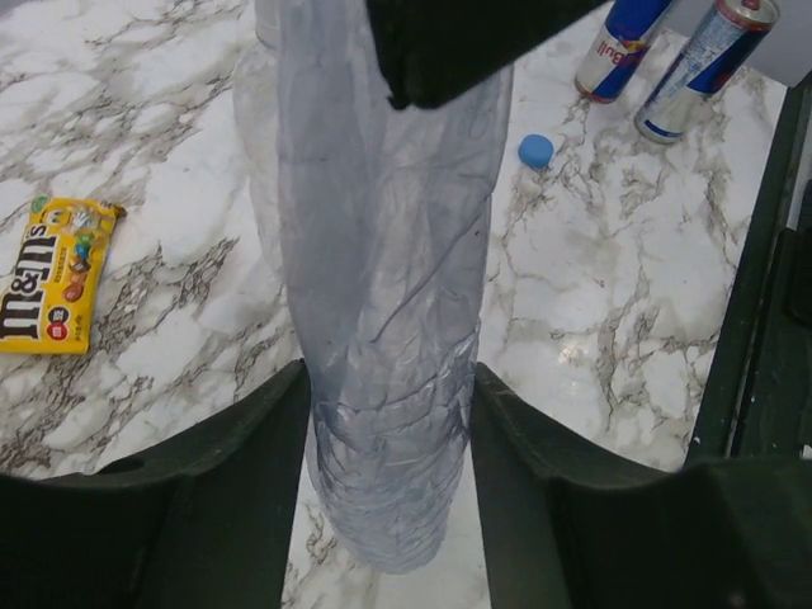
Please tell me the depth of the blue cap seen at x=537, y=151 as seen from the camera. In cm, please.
47

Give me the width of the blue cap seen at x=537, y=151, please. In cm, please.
3

